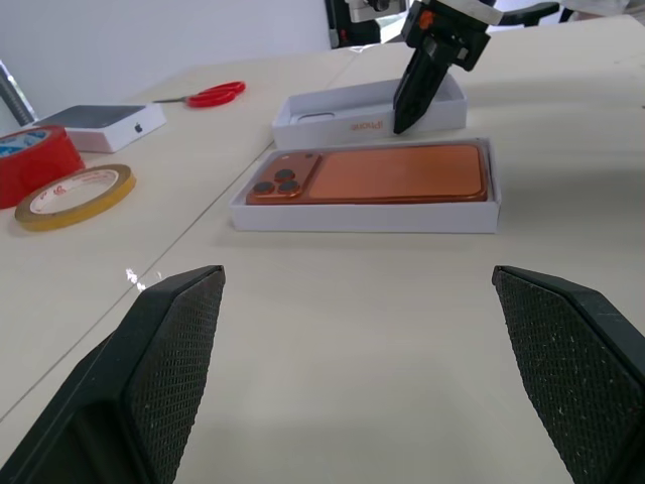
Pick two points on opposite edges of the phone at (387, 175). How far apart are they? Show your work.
Actual size ≈ 15.4 cm
Opposite edges: (257, 181), (486, 171)
Apparent size = √((486 − 257)² + (181 − 171)²) = 229 px
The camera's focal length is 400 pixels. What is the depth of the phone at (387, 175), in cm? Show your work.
Distance from the camera = focal length × actual size ÷ apparent size = 400 × 15.4 ÷ 229 = 26.9 cm
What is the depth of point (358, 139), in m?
0.37
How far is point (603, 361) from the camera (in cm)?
6.3
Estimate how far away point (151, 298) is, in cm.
7.3
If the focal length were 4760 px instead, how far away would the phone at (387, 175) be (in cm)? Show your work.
Distance from the camera = focal length × actual size ÷ apparent size = 4760 × 15.4 ÷ 229 = 320.1 cm
